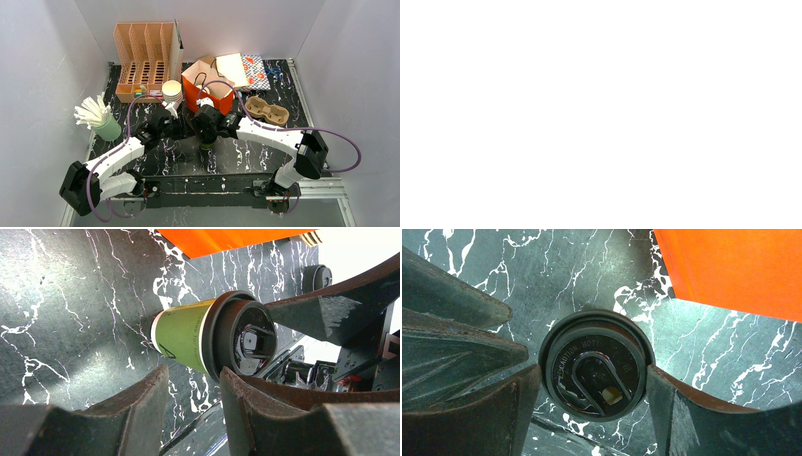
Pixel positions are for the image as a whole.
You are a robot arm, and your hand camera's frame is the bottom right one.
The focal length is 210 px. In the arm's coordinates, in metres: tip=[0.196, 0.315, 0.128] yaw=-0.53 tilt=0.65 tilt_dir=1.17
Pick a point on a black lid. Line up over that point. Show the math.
Black lid: at (593, 366)
Going straight down, the gripper lands at: (591, 368)
Offset right in the picture ≈ 0.002 m
Offset up in the picture ≈ 0.005 m
Picture right, in the arm's axes = (cos(yaw), sin(yaw)) = (cos(-0.53), sin(-0.53)) = (0.863, -0.506)
Picture up, in the arm's axes = (-sin(yaw), cos(yaw)) = (0.506, 0.863)
Move = offset right · picture right + offset up · picture up = 0.002 · (0.863, -0.506) + 0.005 · (0.506, 0.863) = (0.004, 0.003) m
Goal = tip + move = (0.196, 0.315) + (0.004, 0.003) = (0.200, 0.318) m
Length of the move = √(0.004² + 0.003²) = 0.005 m
Already lined up (within 0.02 m)? 0.005 < 0.02, so yes
